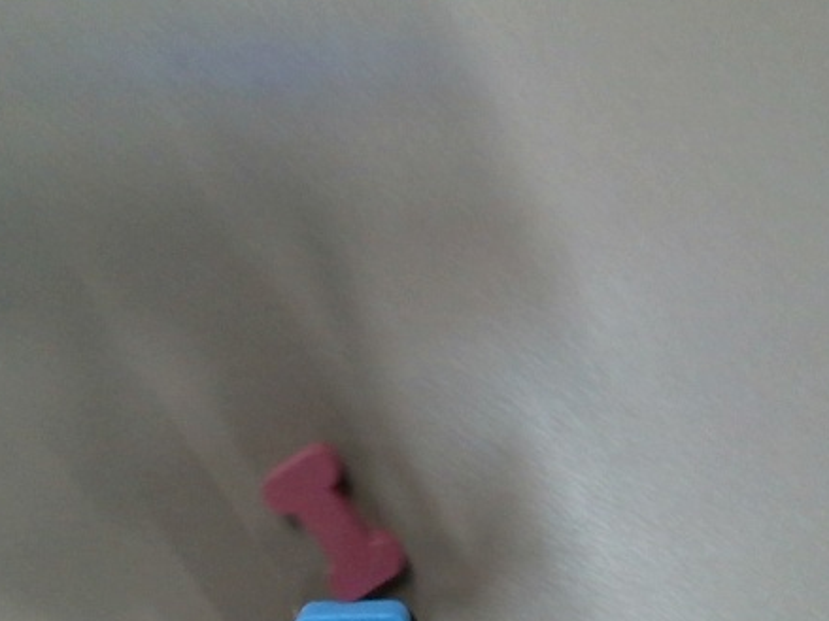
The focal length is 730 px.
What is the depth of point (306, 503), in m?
0.151
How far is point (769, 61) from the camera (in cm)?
14.7
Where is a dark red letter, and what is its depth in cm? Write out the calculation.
Location: (338, 523)
Endpoints: (287, 458), (381, 590)
Size in pixels = √((381 - 287)² + (590 - 458)²) = 162 px
Real size ≈ 3.4 cm
Depth = focal length · real size / size in pixels = 730 · 3.4 / 162 = 15.3 cm
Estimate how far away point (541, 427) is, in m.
0.157
